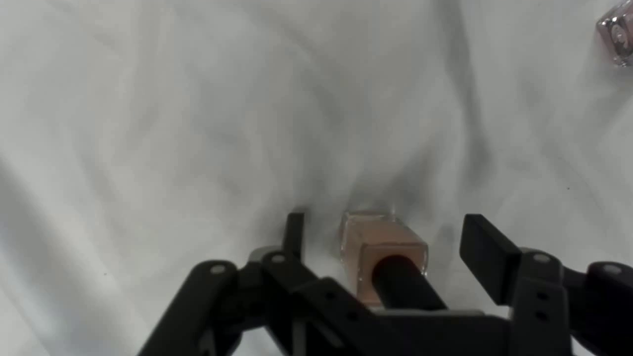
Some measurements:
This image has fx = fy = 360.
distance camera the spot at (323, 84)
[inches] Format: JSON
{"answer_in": 6.5}
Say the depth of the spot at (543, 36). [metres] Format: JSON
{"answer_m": 0.171}
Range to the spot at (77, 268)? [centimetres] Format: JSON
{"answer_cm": 17.0}
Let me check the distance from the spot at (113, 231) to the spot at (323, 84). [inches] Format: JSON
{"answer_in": 4.7}
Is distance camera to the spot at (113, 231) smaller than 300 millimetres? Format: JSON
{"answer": true}
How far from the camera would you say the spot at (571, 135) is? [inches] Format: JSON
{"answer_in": 7.1}
